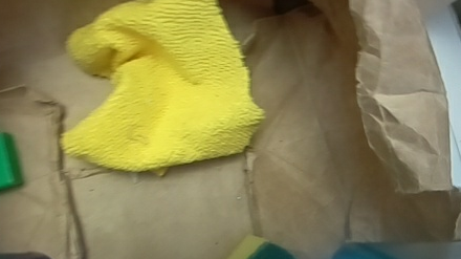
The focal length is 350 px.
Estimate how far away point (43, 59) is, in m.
0.200
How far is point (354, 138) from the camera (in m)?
0.202
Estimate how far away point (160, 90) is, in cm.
18.5
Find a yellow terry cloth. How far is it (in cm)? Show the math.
Pixel: (179, 107)
Endpoints: (118, 5), (175, 164)
Size in the image = √((175 - 118)² + (164 - 5)²) = 169 px
Actual size ≈ 8.1 cm
Depth = focal length × actual size / size in the image = 350 × 8.1 / 169 = 16.8 cm
